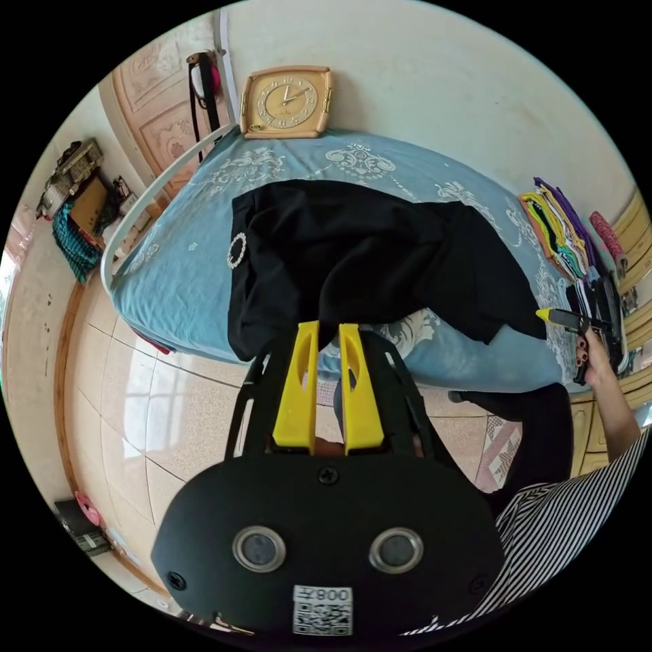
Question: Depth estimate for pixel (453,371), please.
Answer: 337 millimetres

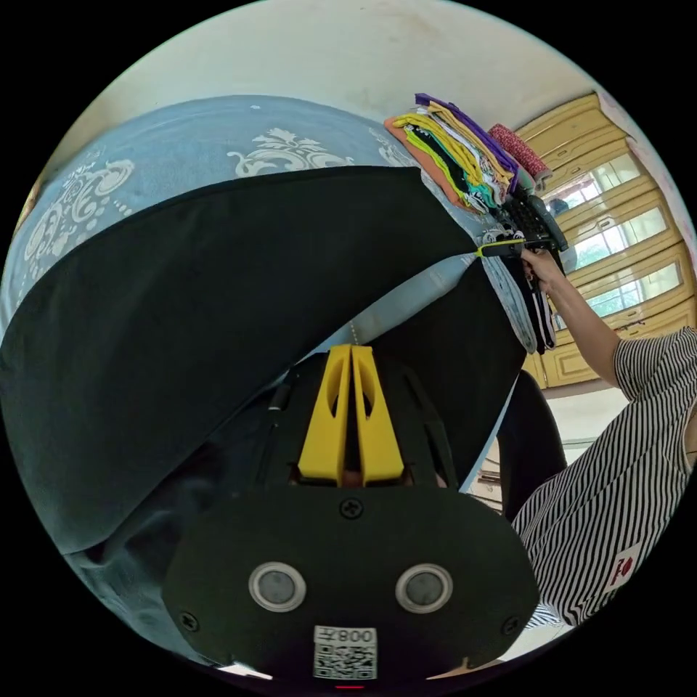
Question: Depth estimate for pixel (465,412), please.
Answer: 289 millimetres

